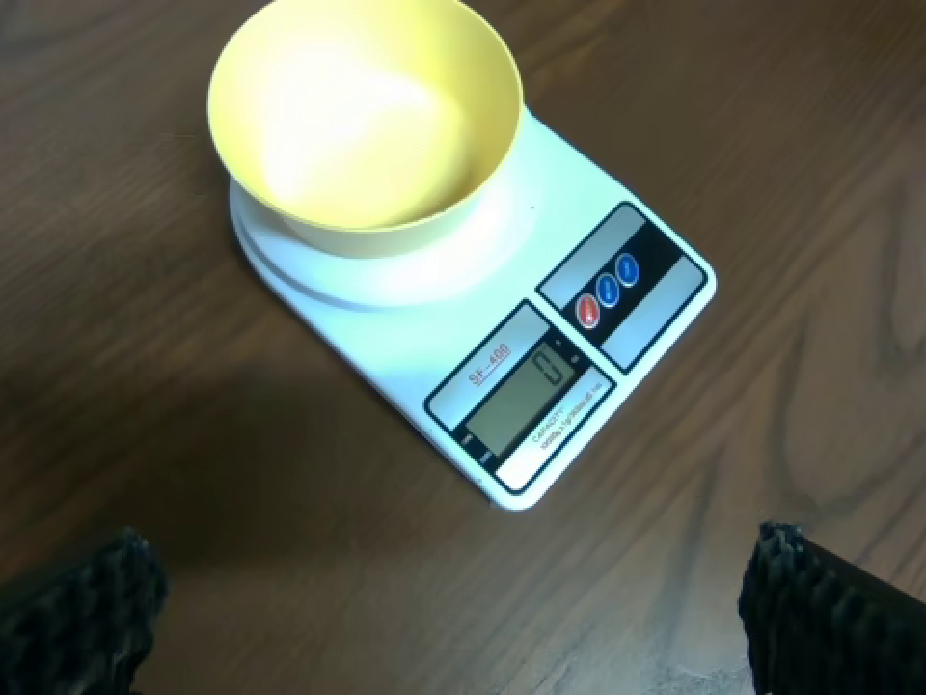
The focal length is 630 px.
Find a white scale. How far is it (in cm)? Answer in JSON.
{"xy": [579, 367], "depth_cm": 27.4}
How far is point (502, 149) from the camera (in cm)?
24.5
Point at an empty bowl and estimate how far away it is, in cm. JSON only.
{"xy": [367, 126], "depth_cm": 28.0}
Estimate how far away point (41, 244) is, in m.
0.30
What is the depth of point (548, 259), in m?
0.29
